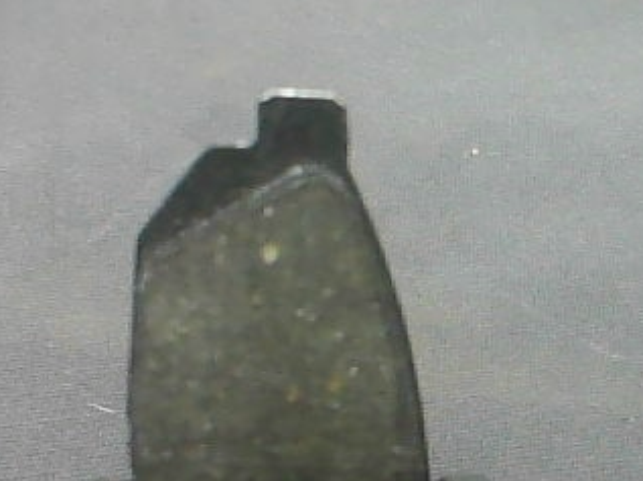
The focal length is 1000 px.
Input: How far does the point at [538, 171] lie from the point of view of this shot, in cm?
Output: 51.3 cm
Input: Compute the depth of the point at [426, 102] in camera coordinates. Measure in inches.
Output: 22.1 in
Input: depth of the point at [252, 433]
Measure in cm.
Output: 11.3 cm
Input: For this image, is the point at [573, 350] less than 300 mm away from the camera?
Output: No
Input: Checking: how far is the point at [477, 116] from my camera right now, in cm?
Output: 55.0 cm
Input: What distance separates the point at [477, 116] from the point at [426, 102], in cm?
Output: 3.0 cm
